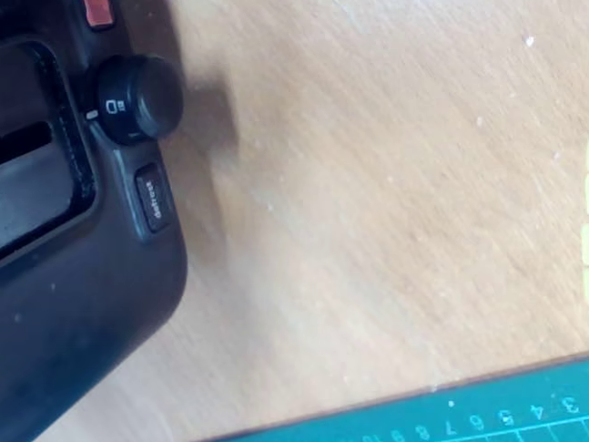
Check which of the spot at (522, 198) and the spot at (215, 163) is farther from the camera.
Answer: the spot at (215, 163)
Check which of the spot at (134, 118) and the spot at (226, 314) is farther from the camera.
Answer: the spot at (226, 314)
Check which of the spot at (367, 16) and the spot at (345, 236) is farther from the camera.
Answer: the spot at (345, 236)
